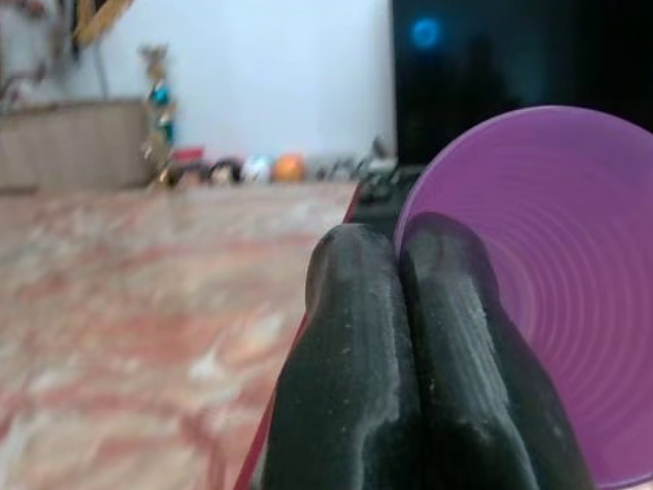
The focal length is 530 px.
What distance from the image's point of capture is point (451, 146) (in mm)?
110

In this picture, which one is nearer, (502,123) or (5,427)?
(502,123)

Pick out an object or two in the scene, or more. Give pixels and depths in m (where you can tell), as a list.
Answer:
- purple bowl (599,303): 0.133 m
- black TV (560,30)

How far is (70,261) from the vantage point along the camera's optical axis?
2.384 feet

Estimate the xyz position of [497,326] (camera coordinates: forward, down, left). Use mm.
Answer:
(66, 10, -22)

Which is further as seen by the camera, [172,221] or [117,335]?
[172,221]

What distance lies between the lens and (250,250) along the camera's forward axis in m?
0.71

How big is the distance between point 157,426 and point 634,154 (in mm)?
346

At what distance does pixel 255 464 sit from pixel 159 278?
0.36m

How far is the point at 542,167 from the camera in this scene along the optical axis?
0.13m

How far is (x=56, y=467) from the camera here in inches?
13.41

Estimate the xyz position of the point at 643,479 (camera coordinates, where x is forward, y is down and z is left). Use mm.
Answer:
(97, 44, -59)

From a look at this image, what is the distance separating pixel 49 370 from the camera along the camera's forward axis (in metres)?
0.45

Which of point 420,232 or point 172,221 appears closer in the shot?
point 420,232

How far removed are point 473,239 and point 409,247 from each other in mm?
12

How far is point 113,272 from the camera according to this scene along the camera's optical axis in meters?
0.67

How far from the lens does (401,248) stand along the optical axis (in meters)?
0.09

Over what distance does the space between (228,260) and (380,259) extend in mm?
607
